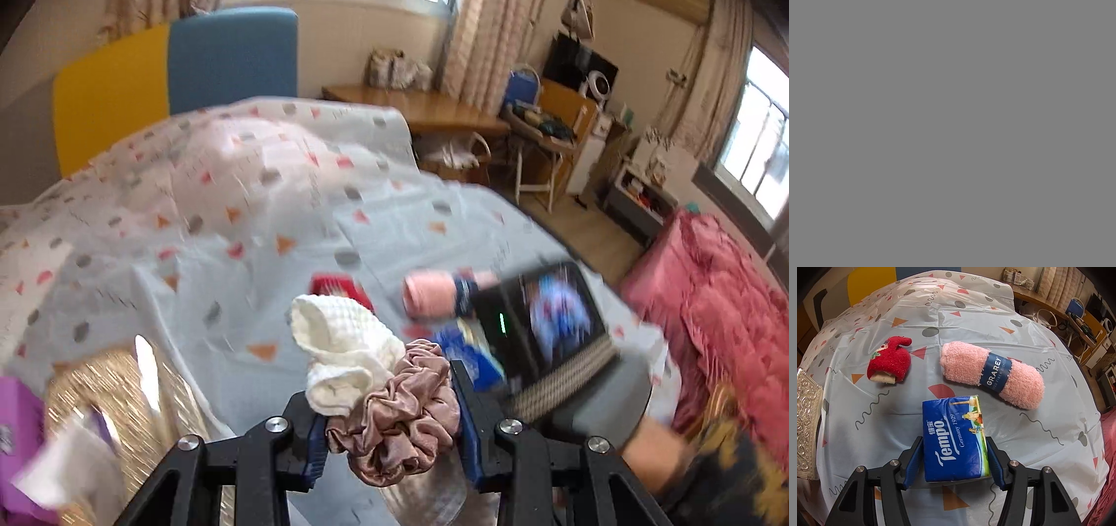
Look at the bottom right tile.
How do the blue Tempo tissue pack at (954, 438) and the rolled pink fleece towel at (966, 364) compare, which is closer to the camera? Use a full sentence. Of the blue Tempo tissue pack at (954, 438) and the rolled pink fleece towel at (966, 364), the one in front from the camera's view is the blue Tempo tissue pack.
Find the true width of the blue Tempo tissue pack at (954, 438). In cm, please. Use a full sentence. Measured across, the blue Tempo tissue pack at (954, 438) comes to 5.1 cm.
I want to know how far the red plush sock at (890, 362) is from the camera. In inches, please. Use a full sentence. The red plush sock at (890, 362) sits 4.3 in from the camera.
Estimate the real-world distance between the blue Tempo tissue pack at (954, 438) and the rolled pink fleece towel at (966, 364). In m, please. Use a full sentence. The vector from the blue Tempo tissue pack at (954, 438) to the rolled pink fleece towel at (966, 364) has a length of 0.071 m.
